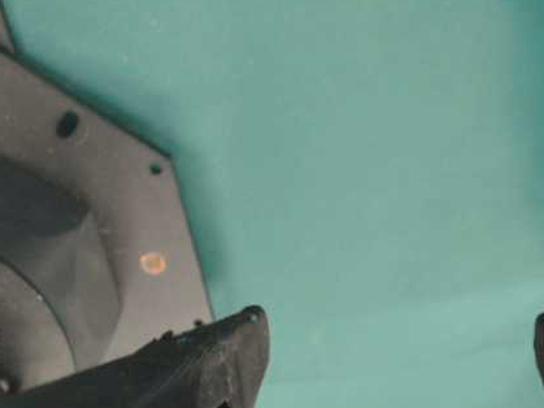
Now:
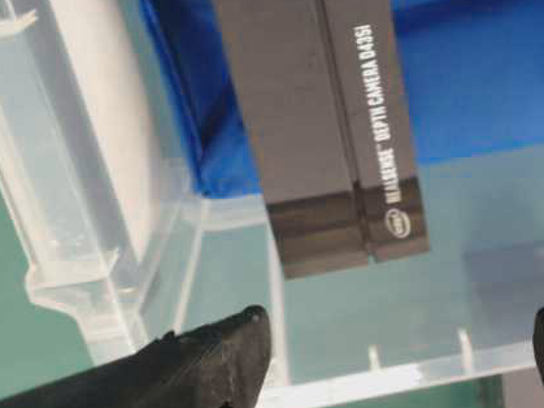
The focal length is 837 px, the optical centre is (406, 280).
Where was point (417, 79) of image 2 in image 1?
out of view
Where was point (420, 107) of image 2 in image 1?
out of view
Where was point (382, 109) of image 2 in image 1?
out of view
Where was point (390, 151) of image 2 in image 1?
out of view
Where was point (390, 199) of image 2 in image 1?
out of view
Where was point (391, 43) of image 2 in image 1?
out of view
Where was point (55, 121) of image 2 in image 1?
out of view
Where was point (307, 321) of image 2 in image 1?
out of view
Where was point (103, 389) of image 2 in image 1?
on the gripper
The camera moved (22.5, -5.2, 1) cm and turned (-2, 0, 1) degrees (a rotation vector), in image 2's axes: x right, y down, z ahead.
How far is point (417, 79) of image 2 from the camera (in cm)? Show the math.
Match in image 1: out of view, so can't triangulate
Depth ≈ 36.5 cm
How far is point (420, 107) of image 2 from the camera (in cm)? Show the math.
Match in image 1: out of view, so can't triangulate
Depth ≈ 37.1 cm
